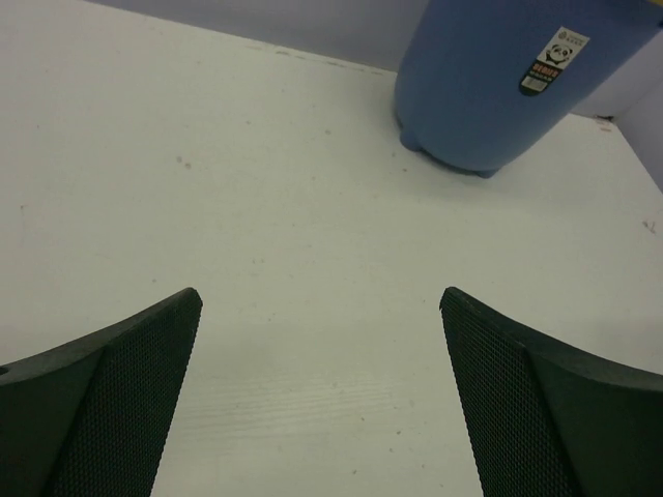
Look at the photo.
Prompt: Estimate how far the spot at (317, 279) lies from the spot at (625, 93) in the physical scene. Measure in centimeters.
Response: 77.4 centimeters

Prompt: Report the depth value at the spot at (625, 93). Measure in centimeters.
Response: 77.7 centimeters

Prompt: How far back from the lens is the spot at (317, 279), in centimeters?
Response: 38.8 centimeters

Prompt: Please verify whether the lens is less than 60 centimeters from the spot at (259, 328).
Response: yes

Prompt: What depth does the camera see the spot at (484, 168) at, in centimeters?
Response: 53.1 centimeters

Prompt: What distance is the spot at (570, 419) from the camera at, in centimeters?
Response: 6.6 centimeters

